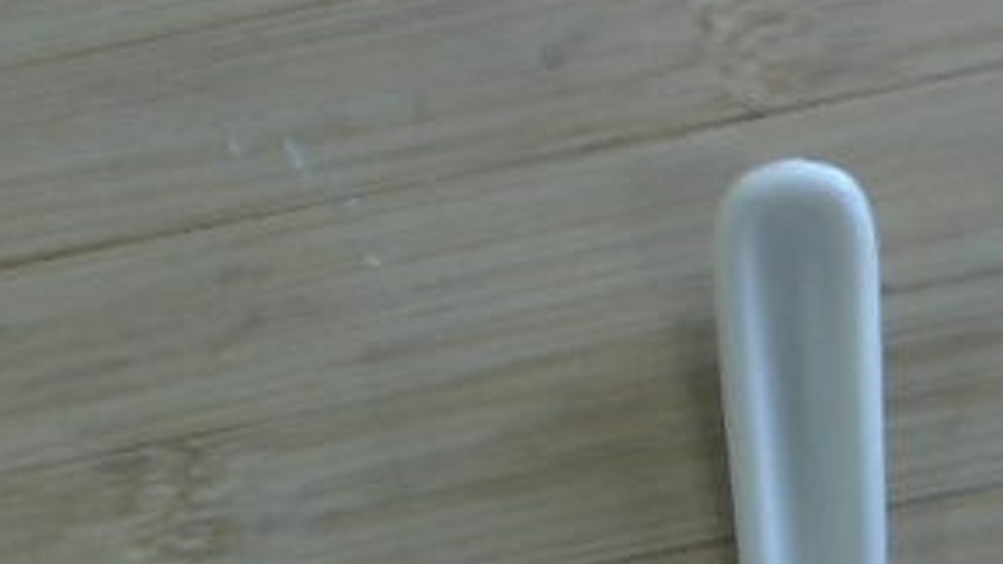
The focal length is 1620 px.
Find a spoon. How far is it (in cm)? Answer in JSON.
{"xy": [795, 252], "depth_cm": 17.6}
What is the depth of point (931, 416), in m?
0.186
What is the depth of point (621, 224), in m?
0.190
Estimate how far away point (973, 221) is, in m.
0.189
